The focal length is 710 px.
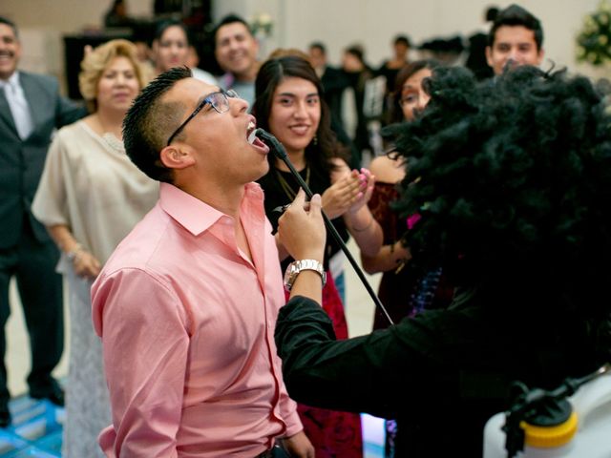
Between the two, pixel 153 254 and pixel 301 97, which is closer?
pixel 153 254

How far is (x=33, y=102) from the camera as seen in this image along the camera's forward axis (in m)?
3.26

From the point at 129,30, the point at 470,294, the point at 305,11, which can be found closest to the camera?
the point at 470,294

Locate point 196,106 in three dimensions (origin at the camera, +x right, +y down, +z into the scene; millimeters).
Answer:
(-228, -256, 1493)

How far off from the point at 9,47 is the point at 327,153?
177cm

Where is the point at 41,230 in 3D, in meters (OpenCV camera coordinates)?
(-1.19, 0.01, 3.23)

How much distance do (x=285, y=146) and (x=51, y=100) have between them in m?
1.56

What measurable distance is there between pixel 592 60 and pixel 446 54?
1.69m

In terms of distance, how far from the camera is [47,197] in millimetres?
2646

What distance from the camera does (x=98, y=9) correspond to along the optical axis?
12328mm

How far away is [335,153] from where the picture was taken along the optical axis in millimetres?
2463

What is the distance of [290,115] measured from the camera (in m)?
2.27

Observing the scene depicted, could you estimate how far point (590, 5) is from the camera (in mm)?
9570

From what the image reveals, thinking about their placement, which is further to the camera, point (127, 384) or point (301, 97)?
point (301, 97)

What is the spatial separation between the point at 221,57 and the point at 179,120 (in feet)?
8.83

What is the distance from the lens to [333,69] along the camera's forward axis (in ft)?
27.7

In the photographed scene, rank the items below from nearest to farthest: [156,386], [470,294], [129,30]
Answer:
[470,294] → [156,386] → [129,30]

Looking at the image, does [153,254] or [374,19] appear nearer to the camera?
[153,254]

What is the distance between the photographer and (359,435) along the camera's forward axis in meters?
2.14

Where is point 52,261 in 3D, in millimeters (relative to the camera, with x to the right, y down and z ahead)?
(-1159, 151, 3279)

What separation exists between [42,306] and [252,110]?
5.04ft

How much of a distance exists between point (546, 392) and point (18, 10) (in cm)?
1253

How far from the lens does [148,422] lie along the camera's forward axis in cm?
130
